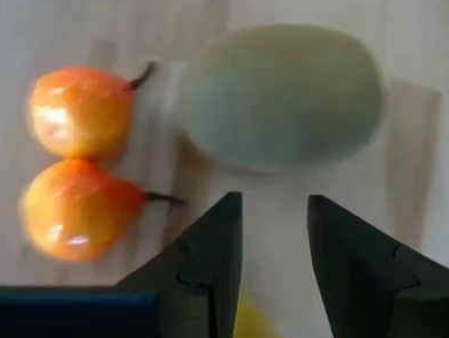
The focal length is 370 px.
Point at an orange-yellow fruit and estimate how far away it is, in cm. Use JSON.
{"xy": [82, 204], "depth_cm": 10.8}
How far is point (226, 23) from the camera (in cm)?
16.3
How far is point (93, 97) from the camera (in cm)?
11.5
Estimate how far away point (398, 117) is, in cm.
17.9
